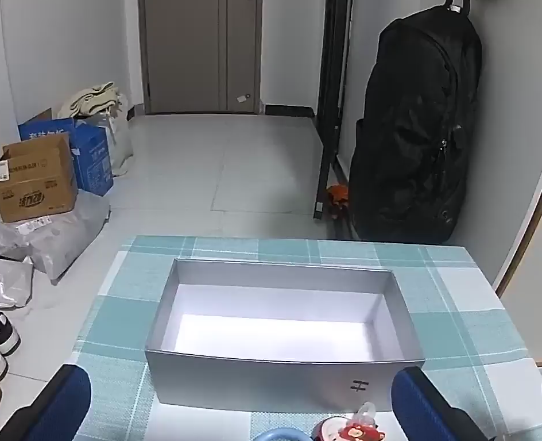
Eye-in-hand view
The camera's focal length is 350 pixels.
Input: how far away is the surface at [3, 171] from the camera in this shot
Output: 86 centimeters
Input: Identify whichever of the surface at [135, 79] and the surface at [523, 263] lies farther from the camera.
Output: The surface at [135, 79]
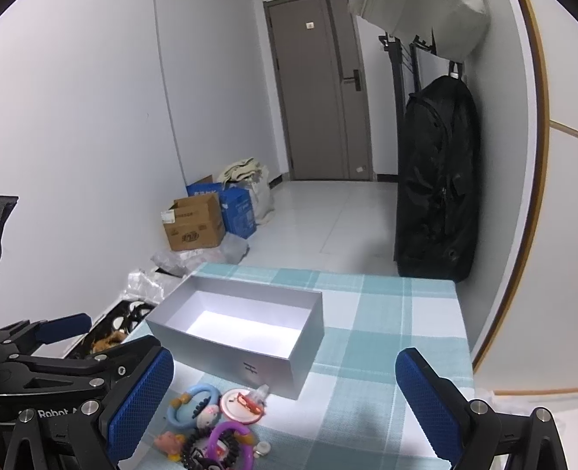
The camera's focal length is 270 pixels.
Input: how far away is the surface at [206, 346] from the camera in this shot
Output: 23 centimeters
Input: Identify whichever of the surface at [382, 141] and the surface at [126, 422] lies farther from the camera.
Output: The surface at [382, 141]
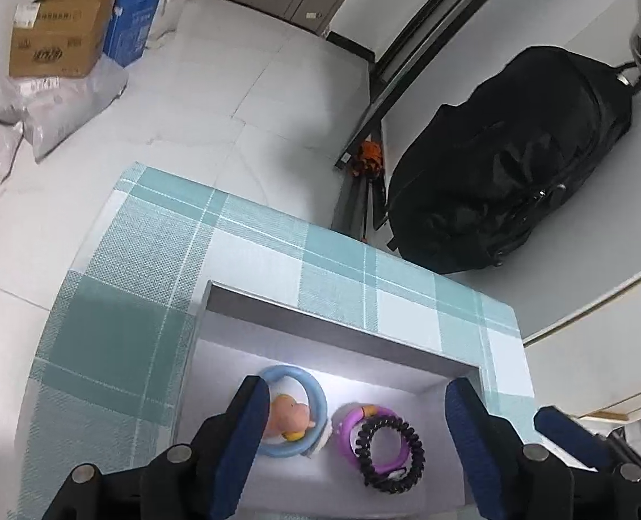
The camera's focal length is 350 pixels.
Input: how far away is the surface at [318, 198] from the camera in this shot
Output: 103 centimeters
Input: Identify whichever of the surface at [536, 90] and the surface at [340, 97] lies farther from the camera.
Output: The surface at [340, 97]
